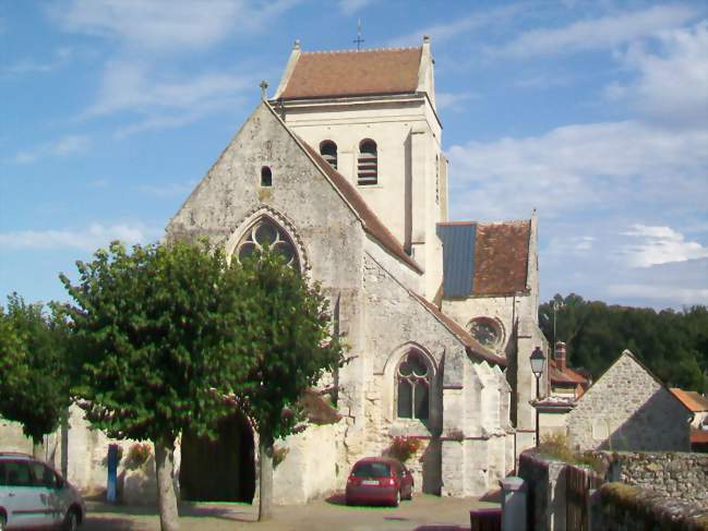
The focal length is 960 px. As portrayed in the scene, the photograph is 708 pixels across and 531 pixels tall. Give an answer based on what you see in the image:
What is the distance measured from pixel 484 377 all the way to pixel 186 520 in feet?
37.8

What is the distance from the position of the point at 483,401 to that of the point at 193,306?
540 inches

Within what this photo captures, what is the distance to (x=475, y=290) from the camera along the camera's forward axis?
3678 centimetres

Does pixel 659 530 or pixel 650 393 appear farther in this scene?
pixel 650 393

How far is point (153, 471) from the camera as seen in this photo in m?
25.6

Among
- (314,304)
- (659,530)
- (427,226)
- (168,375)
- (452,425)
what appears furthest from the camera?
(427,226)

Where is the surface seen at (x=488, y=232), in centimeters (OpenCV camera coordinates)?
(557, -136, 3972)

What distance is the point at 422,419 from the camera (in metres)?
28.0

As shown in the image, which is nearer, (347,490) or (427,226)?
(347,490)

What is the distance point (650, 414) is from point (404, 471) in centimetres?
1673

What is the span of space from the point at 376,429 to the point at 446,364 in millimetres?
2851

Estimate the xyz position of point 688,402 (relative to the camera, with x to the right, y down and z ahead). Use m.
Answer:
(21.15, 8.68, 60.48)

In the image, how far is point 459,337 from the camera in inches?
1115

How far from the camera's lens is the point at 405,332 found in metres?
28.2

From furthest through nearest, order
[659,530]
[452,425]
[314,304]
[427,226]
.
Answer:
[427,226]
[452,425]
[314,304]
[659,530]

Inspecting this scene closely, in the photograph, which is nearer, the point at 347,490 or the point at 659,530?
the point at 659,530

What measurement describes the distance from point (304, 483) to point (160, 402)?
8050 millimetres

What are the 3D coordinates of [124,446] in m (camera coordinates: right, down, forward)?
(-6.20, 4.90, 25.89)

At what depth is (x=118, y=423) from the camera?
56.4 feet

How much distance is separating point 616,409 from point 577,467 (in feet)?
93.7

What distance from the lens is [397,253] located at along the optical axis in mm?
32001

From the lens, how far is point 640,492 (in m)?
8.95

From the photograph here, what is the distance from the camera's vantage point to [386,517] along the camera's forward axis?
22.3 meters
